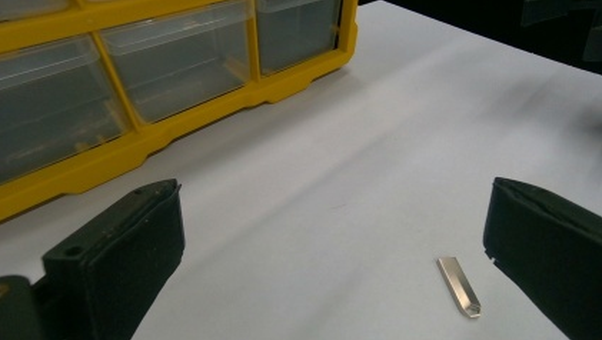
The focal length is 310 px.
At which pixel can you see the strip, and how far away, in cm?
(459, 285), 19.7 cm

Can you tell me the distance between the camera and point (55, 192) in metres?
0.223

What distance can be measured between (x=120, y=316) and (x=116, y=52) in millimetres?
193

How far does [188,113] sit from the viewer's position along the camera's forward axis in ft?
0.900

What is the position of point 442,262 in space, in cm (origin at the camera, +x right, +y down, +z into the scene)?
(9.5, 6.2, 20.8)

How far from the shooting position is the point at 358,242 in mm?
218

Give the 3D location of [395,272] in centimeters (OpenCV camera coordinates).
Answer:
(6.2, 6.7, 20.4)

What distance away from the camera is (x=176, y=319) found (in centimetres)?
17.8

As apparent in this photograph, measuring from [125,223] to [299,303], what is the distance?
145 mm

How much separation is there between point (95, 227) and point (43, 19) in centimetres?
17.8

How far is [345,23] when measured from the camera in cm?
34.5

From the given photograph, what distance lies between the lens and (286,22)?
11.77 inches

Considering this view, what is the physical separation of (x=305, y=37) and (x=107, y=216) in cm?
30.3

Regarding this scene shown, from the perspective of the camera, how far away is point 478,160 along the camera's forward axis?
280 millimetres

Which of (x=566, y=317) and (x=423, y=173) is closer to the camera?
(x=566, y=317)

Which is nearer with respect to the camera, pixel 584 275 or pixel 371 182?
pixel 584 275

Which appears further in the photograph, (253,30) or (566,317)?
(253,30)

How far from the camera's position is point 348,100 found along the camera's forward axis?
0.340 m
